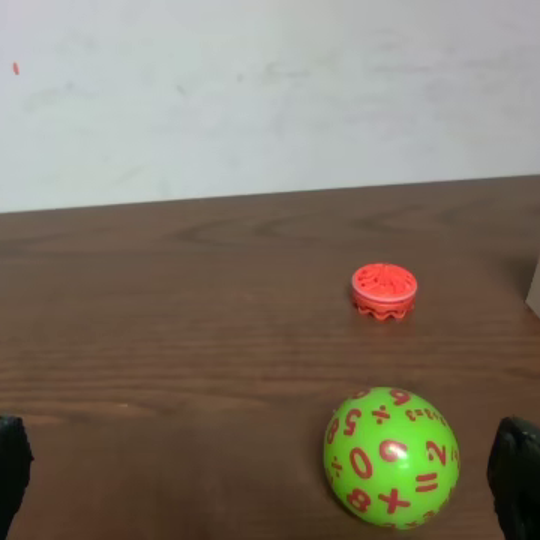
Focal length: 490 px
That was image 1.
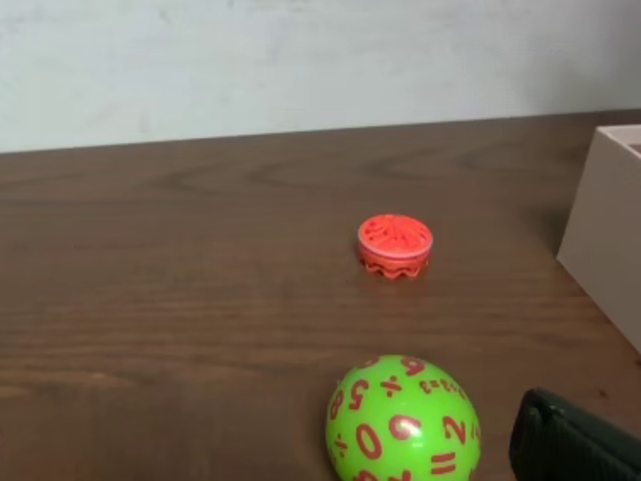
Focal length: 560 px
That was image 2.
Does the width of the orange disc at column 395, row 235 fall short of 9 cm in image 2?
Yes.
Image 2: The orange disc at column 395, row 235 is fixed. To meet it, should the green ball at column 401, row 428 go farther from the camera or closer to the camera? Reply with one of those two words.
Farther.
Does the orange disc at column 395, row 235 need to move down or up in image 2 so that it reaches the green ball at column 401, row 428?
Down.
